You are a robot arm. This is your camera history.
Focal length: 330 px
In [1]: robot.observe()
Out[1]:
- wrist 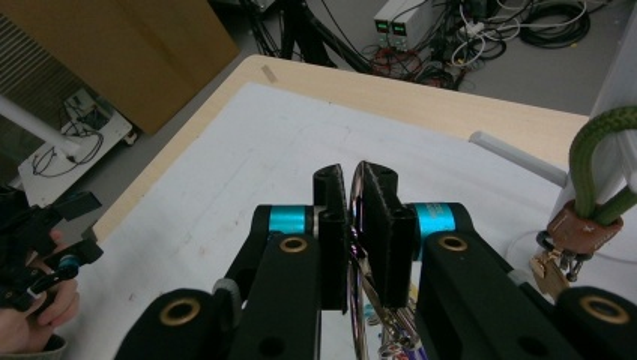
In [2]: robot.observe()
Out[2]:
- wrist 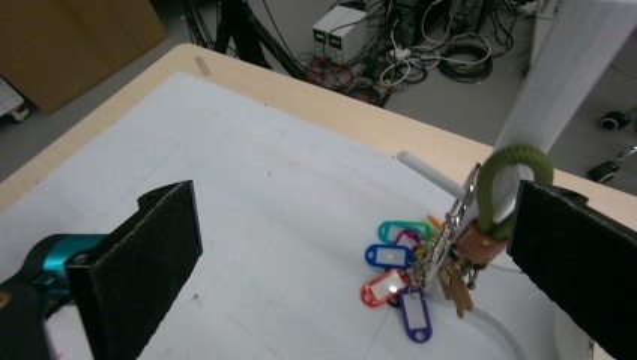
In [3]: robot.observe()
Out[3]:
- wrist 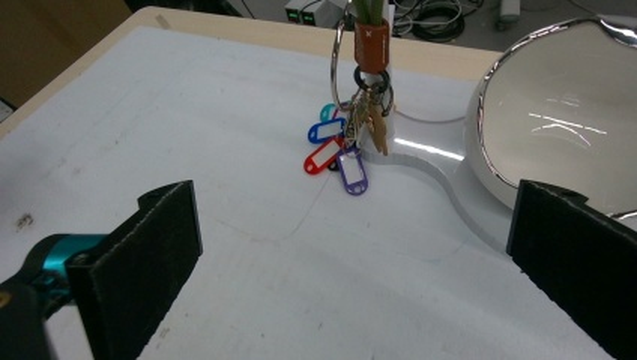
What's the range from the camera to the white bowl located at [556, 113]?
about 9.7 inches
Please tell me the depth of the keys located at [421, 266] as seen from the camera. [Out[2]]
about 10.8 inches
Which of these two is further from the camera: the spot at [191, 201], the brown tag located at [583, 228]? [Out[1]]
the spot at [191, 201]
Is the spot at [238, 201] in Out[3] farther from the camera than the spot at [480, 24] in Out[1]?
no
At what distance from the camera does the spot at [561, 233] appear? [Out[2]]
about 3.0 inches
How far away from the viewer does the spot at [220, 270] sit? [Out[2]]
about 13.2 inches
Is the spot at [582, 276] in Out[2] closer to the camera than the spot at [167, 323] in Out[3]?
yes
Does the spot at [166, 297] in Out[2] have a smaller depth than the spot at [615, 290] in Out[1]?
yes
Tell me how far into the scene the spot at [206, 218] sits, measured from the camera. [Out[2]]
about 14.7 inches
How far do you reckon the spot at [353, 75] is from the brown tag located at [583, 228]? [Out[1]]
about 16.0 inches
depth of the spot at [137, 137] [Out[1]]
about 74.9 inches
